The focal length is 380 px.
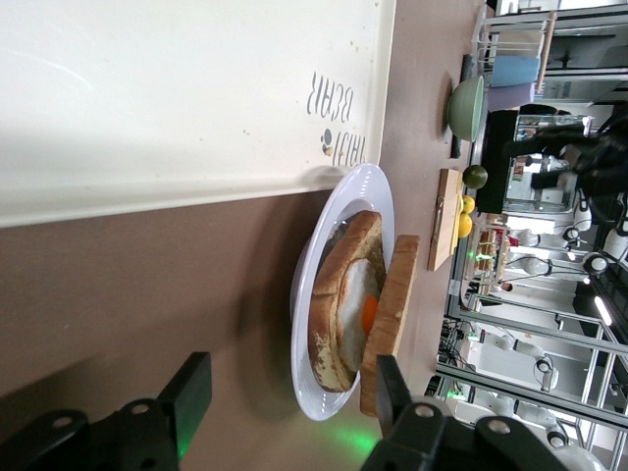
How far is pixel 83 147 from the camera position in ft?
0.44

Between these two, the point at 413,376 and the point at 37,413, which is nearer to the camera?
the point at 37,413

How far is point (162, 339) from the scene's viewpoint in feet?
0.60

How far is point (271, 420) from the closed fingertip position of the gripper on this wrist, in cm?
15.7

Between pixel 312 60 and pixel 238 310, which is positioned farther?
pixel 312 60

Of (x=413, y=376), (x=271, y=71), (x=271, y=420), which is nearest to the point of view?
(x=271, y=71)

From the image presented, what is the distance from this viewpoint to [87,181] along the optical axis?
0.14 meters

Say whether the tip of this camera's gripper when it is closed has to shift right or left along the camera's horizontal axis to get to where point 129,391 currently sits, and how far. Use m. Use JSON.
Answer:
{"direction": "left", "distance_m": 0.075}

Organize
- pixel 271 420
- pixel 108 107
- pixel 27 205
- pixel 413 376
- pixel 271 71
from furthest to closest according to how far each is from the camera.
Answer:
pixel 413 376
pixel 271 420
pixel 271 71
pixel 108 107
pixel 27 205

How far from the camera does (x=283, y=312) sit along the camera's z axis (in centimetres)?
28.9

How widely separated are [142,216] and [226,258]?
0.208ft

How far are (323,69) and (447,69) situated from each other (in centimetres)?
55.3

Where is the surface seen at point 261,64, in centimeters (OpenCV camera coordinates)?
(-3.2, -10.1, 21.8)

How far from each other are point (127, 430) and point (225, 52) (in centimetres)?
17.1

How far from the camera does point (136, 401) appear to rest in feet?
0.37

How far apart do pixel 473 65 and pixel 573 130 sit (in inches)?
21.83

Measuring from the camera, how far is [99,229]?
0.15 meters

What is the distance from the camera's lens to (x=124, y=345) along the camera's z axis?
0.17 metres

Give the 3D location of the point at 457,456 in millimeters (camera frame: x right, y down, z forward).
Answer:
(38, 58, 102)

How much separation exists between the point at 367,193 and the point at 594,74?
5.571 ft

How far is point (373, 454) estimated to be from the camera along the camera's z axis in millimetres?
86

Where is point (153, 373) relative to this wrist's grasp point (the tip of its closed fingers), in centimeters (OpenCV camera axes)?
(-6.8, 0.2, 1.8)

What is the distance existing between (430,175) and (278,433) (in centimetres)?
57.0

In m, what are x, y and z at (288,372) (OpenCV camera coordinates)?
(-0.023, 0.110, 0.314)

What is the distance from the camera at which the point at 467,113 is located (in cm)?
76.3

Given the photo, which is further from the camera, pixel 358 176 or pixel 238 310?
pixel 358 176

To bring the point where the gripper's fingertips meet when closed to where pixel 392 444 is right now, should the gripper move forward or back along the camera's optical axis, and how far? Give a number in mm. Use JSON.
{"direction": "back", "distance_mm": 73}
